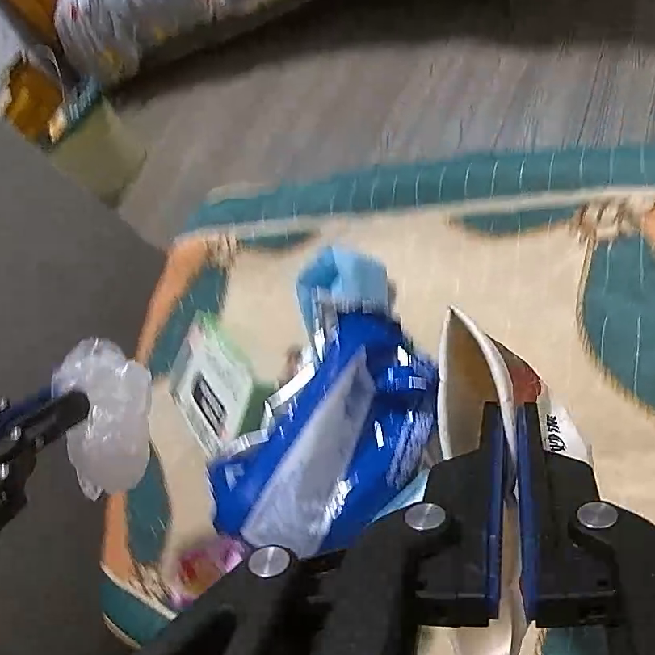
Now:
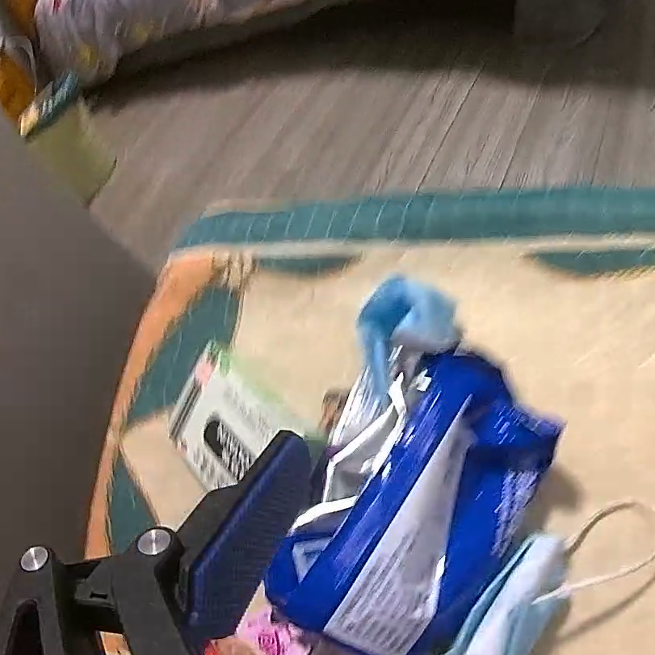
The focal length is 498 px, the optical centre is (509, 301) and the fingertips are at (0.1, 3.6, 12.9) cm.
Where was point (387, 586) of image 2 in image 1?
[286, 502]
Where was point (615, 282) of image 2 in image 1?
[528, 239]
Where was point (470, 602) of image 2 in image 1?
[363, 523]
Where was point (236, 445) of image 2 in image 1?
[213, 398]
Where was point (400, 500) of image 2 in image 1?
[300, 431]
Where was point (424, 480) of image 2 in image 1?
[321, 418]
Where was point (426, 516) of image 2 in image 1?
[324, 447]
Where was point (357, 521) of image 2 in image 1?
[267, 450]
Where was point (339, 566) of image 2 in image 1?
[252, 484]
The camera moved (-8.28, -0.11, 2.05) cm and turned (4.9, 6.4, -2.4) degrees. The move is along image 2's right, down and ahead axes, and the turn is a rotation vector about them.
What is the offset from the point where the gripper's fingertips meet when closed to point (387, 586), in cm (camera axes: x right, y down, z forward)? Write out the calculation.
Match in image 1: (286, 502)
Lens distortion: too large to triangulate
Estimated depth ≈ 15.9 cm
Right of the camera ≈ -4.6 cm
Down from the camera ≈ 10.6 cm
Offset = (right, down, depth) − fingertips = (-4.6, 10.6, 15.9) − (0.1, 3.6, 12.9) = (-4.7, 7.0, 3.0) cm
If I closed now, would that point be between the fingertips? no
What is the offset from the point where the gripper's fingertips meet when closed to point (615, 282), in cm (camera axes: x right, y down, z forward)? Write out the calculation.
Match in image 1: (528, 239)
Lens distortion: small
With the camera's turn undone = (528, 239) rotated by (-4.9, -6.4, 2.4) degrees = (474, 282)
Disparity in x = 474 − 615 = -141 px
Pixels from centre = 474 − 509 = -35 px
Depth = (focal length × move right − pixels from centre × move ahead) / disparity = (498 × (-8.28) − (-35) × 2.05) / (-141) = (-4123.44 − (-71.75)) / (-141) = -4051.69 / (-141) = 28.7 cm
Right of the camera = (x − centre x) × depth / focal length = (615 − 509) × 28.7 / 498 = 6.1 cm
Down from the camera = (y − centre y) × depth / focal length = (282 − 301) × 28.7 / 498 = -1.1 cm
Offset = (right, down, depth) − fingertips = (6.1, -1.1, 28.7) − (0.1, 3.6, 12.9) = (6.0, -4.7, 15.8) cm
If I closed now, would that point be between the fingertips? no
